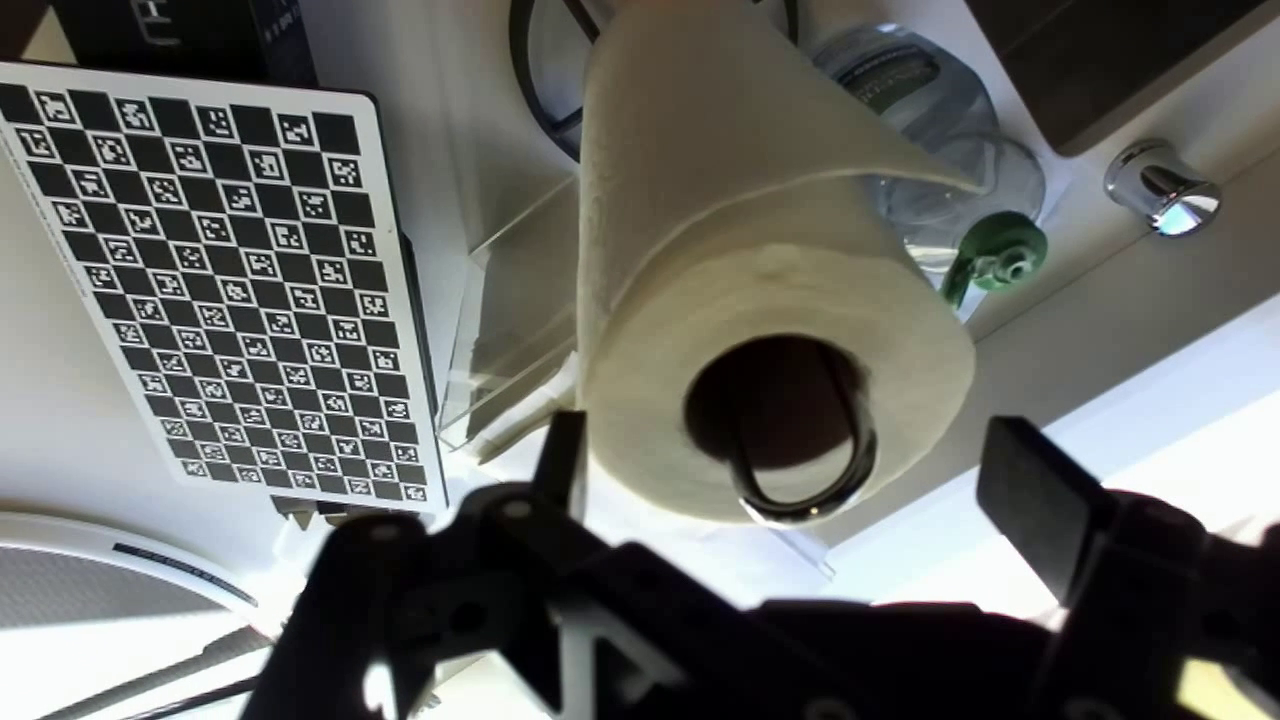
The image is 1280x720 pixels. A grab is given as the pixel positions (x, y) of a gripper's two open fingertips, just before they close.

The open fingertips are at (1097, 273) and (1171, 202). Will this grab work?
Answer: No

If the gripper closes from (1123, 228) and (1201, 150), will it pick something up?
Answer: Yes

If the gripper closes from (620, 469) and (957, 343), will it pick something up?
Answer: No

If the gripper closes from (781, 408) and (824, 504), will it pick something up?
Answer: Yes

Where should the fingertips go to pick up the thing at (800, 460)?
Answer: [[649, 513], [967, 395]]

